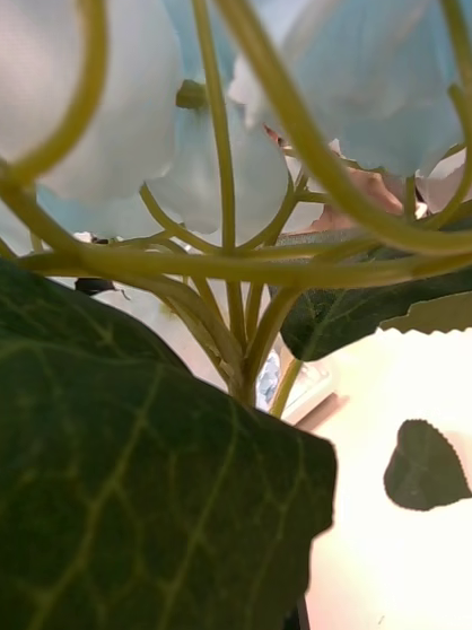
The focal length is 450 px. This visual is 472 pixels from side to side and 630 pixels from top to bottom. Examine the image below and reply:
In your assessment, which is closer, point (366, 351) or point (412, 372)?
point (412, 372)

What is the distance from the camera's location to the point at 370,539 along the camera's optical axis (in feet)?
1.411

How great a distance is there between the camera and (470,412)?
1.575 feet

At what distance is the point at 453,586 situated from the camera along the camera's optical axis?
34.5 centimetres

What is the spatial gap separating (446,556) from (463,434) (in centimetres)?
13.6

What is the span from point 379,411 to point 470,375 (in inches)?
4.67

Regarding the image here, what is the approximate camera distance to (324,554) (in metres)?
0.448

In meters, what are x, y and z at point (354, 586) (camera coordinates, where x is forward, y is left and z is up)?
(0.400, -0.109, -0.250)

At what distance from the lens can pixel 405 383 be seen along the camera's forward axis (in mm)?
593

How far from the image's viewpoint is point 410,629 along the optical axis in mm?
340

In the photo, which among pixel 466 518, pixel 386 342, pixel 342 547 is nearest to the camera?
pixel 466 518

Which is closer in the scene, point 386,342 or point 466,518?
point 466,518

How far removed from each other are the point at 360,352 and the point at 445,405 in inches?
8.86

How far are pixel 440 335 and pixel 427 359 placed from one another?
1.97 inches

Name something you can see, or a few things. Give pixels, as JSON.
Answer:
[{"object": "broad leaf", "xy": [119, 501]}]

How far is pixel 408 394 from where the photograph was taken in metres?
0.570

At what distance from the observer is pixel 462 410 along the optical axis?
1.608ft

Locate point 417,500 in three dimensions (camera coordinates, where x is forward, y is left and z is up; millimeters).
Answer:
(426, -177, -181)
